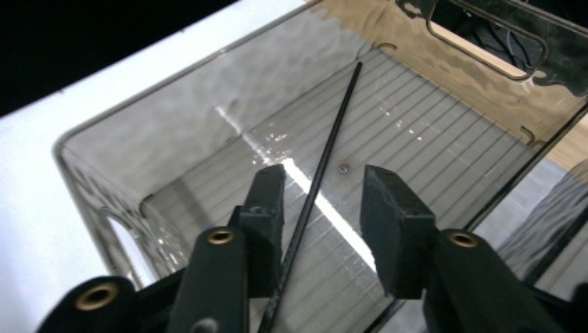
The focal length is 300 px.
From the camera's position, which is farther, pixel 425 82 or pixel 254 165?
pixel 425 82

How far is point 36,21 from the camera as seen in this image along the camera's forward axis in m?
0.274

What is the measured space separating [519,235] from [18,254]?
1.025ft

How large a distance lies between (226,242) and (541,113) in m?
0.236

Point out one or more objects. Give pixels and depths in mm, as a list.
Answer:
- thin black chopstick [326,163]: 217 mm

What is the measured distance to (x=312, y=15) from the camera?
20.3 centimetres

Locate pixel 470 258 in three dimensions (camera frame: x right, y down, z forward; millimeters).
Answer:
(36, 19, 61)

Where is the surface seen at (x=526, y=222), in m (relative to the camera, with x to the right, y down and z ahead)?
(0.141, 0.034, 0.182)

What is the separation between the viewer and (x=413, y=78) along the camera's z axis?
0.255 metres

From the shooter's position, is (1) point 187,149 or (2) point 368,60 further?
(2) point 368,60

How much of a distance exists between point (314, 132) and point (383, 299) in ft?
0.407

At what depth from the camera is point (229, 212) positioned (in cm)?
20.2

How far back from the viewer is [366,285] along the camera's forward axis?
0.570 feet

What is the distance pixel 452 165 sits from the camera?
0.210m

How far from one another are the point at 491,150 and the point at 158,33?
335 millimetres

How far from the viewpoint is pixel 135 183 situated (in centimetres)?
19.7

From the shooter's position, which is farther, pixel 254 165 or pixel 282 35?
pixel 254 165

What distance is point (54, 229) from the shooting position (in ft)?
0.670
